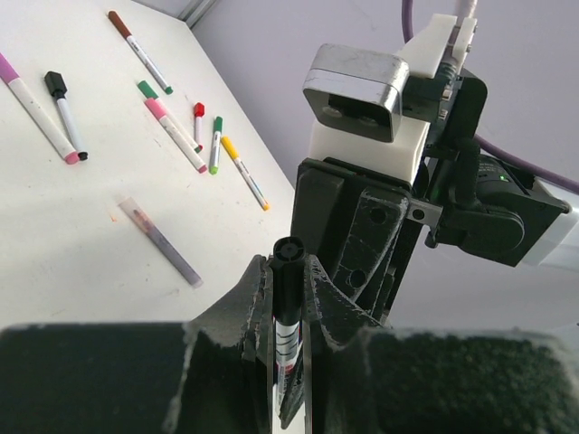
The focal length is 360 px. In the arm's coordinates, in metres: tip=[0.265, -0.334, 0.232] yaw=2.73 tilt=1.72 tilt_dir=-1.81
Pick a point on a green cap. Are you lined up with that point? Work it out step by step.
Green cap: pixel (143, 85)
Where the gripper would land, going straight down: (58, 411)
Error right in the image ~ -0.111 m (measured parallel to the ground, though from here the point appears right of the landing spot)
Error up in the image ~ 0.390 m
Image right, in the arm's axes = (cos(yaw), sin(yaw)) = (cos(2.73), sin(2.73)) = (-0.916, 0.400)
Image up, in the arm's axes = (-sin(yaw), cos(yaw)) = (-0.400, -0.916)
Move = error right * image right + error up * image up = -0.111 * (-0.916, 0.400) + 0.390 * (-0.400, -0.916) = (-0.054, -0.402) m
Target = tip + move = (0.265, -0.334) + (-0.054, -0.402) = (0.211, -0.736) m
Distance to move = sqrt((-0.054)**2 + (-0.402)**2) = 0.406 m
Lined up (within 0.02 m)? 0.406 >= 0.02, so no
